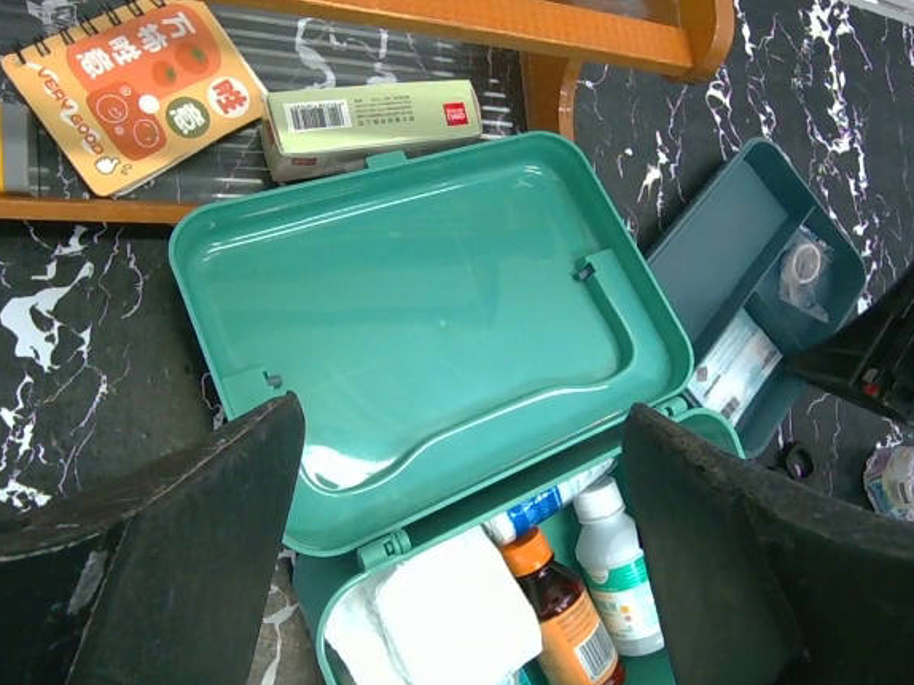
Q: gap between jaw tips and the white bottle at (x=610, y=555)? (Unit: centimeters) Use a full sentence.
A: Measured from the fingertips, the white bottle at (x=610, y=555) is 25.3 centimeters away.
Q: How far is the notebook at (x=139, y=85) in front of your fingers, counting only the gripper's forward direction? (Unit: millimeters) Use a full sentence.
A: In the gripper's forward direction, the gap from the tips to the notebook at (x=139, y=85) measures 227 millimeters.
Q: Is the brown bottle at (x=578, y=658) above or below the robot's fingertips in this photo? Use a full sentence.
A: The brown bottle at (x=578, y=658) appears below the robot's fingertips in the photo.
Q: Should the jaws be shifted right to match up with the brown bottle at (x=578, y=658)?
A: yes
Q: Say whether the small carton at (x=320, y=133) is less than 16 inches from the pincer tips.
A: yes
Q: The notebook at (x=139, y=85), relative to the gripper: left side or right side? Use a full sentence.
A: For alignment with the notebook at (x=139, y=85), the direction of travel is left.
